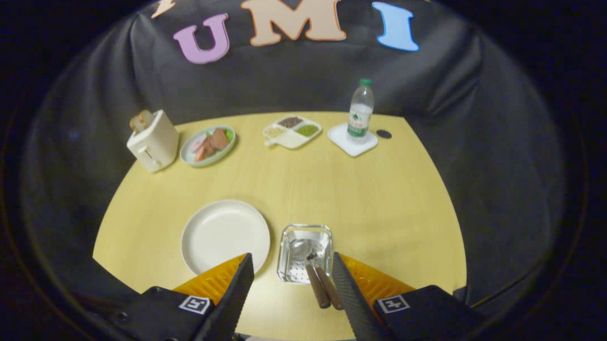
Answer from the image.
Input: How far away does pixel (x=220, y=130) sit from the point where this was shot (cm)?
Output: Roughly 61.2 cm.
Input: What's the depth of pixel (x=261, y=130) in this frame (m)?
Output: Roughly 0.649 m.
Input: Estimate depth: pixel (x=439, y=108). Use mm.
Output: The camera is 581 mm from pixel (x=439, y=108).
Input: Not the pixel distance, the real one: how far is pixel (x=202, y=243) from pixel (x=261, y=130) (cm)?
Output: Roughly 47.6 cm.
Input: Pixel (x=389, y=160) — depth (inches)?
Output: Its depth is about 19.6 in.
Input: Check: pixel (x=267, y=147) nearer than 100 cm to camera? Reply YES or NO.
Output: YES
